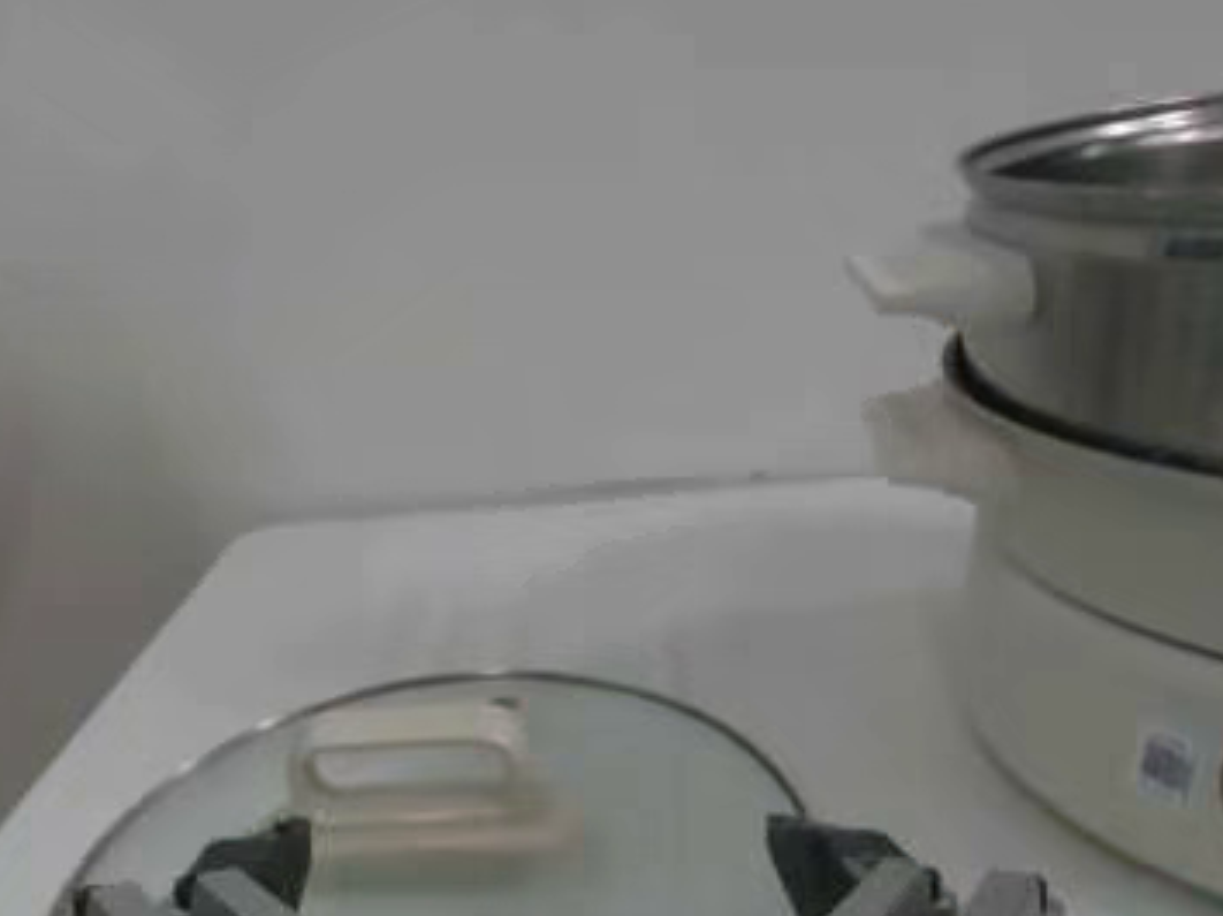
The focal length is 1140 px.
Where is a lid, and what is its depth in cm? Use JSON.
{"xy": [537, 810], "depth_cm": 39.8}
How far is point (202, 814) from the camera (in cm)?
47.6
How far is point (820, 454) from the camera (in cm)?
72.3
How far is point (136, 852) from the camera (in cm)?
45.6
